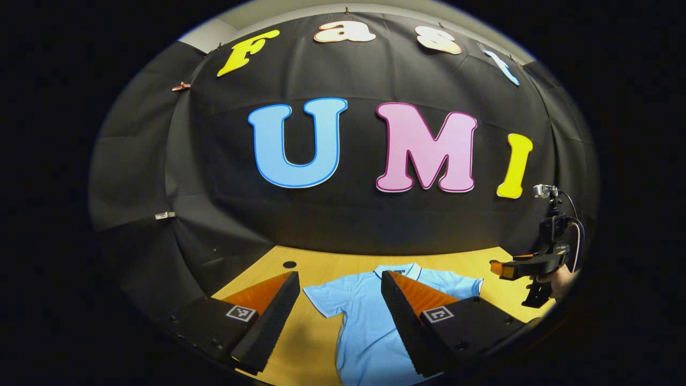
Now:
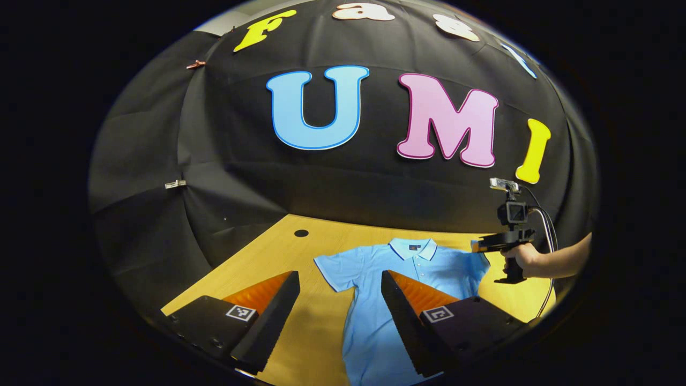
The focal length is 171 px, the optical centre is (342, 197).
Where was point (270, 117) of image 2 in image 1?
[253, 154]
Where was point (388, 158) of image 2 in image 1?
[367, 193]
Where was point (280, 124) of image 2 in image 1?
[262, 161]
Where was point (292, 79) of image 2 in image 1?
[273, 113]
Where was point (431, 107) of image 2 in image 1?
[409, 138]
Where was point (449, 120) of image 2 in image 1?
[427, 149]
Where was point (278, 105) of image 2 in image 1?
[260, 142]
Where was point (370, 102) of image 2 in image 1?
[348, 137]
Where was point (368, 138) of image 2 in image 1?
[347, 173]
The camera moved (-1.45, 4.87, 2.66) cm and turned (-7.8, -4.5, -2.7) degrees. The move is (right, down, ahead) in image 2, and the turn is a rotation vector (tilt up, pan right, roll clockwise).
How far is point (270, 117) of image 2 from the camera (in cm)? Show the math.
Same point in image 1: (253, 154)
Lens distortion: too large to triangulate
Depth by eye ≈ 47.9 cm
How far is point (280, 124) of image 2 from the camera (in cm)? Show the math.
Same point in image 1: (262, 161)
Lens distortion: too large to triangulate
Depth by eye ≈ 48.2 cm
